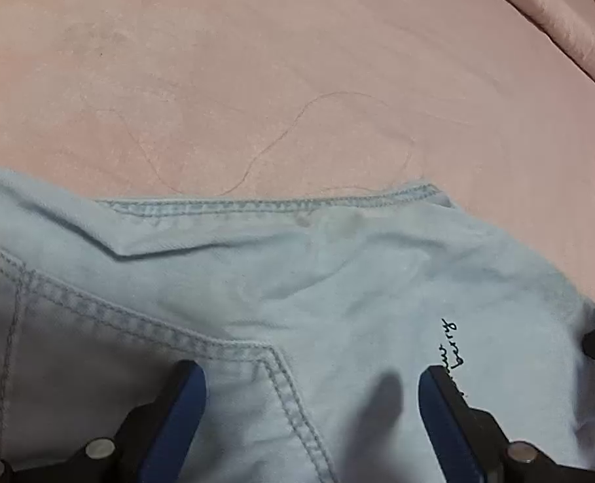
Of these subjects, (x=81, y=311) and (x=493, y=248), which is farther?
(x=493, y=248)

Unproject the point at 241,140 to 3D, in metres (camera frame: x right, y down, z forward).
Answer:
(-0.021, -0.038, 0.145)

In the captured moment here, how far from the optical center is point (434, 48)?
10.25 inches

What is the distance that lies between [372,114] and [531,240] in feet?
0.382

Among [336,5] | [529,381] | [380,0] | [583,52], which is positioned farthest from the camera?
[583,52]

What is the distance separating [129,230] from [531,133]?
0.980ft

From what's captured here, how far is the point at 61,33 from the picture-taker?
0.434 feet

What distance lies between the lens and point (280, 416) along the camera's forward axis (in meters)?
0.108

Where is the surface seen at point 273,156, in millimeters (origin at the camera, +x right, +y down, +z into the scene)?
(-9, -32, 148)

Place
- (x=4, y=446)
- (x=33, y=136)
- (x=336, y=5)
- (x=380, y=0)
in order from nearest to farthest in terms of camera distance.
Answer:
(x=4, y=446), (x=33, y=136), (x=336, y=5), (x=380, y=0)

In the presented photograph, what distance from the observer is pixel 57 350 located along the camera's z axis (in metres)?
0.088

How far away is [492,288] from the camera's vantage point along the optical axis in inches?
6.45

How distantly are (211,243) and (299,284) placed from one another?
0.101 ft

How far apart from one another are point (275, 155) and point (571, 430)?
0.668 ft

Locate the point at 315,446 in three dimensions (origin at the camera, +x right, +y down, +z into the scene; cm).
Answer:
(0.5, 6.0, 10.7)

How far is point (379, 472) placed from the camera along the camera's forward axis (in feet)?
0.364

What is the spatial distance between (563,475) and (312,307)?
89 millimetres

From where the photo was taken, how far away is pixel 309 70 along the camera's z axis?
0.596 ft

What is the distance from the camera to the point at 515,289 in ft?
0.558

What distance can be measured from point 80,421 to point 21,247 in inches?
1.93

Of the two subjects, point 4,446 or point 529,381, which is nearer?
point 4,446

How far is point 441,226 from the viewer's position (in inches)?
6.11
